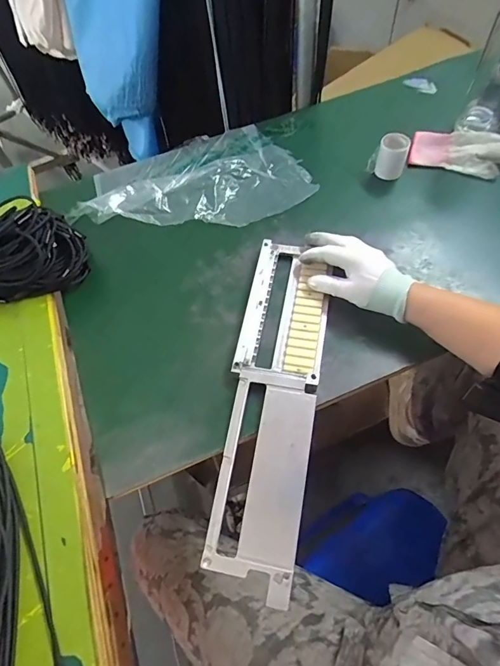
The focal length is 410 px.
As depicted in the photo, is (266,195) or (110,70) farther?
(110,70)

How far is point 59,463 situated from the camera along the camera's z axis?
0.426 metres

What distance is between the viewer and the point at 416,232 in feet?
1.868

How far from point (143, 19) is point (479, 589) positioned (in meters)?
0.918

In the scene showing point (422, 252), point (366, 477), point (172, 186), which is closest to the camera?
point (422, 252)

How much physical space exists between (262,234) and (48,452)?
1.246ft

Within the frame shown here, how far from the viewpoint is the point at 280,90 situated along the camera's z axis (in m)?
0.759

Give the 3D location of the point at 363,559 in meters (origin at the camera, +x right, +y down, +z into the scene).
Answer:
(0.187, 0.374, 0.671)

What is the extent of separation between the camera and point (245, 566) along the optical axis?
1.267ft

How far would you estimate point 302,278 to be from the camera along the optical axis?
0.527 metres

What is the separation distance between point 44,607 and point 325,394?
33.4 cm

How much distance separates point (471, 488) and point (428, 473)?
0.699 meters

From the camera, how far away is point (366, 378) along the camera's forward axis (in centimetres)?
46.8

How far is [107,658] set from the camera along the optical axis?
343 millimetres

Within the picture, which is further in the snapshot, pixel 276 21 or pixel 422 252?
pixel 276 21

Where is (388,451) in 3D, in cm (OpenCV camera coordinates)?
(38.6, 33.1, 113.1)

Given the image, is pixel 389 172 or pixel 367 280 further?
pixel 389 172

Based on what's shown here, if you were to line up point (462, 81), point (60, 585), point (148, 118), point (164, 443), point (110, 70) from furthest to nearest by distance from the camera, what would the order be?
point (148, 118), point (110, 70), point (462, 81), point (164, 443), point (60, 585)

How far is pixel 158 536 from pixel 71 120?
123.0 centimetres

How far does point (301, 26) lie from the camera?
0.636 metres

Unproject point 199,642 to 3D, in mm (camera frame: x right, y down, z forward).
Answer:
(-62, 379, 497)

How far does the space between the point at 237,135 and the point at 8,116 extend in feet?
6.013

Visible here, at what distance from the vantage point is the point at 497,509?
445 mm
